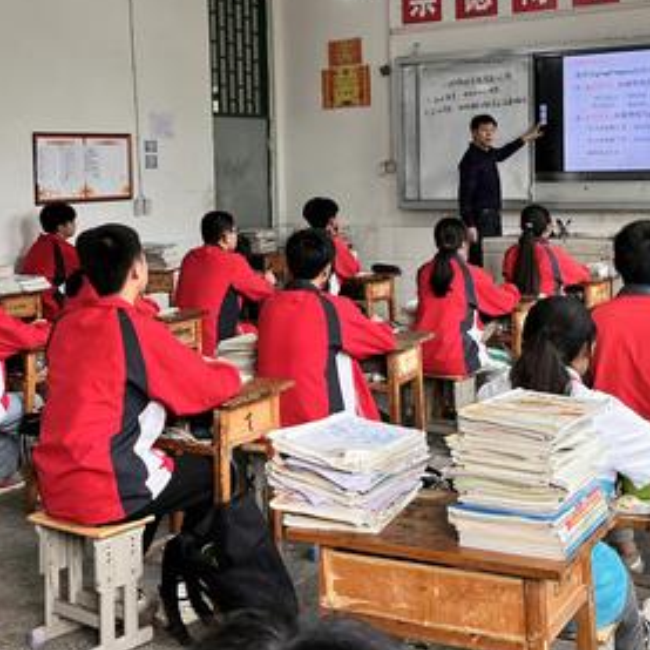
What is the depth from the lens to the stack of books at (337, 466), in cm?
208.2
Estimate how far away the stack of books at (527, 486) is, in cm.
190.4
